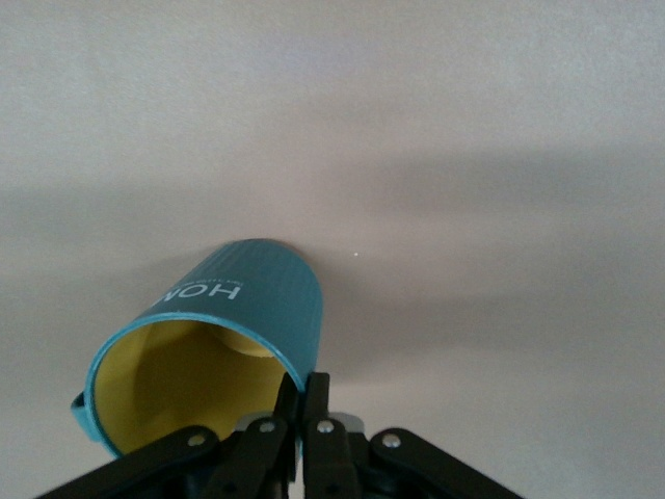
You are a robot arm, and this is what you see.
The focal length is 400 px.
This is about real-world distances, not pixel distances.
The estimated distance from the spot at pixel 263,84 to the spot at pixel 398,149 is 8 cm.
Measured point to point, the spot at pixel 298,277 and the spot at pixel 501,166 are 12 cm apart.
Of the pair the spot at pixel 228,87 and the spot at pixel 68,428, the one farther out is the spot at pixel 68,428.
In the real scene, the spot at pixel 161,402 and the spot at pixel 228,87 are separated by 15 cm, point to point.
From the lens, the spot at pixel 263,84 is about 20 cm away.
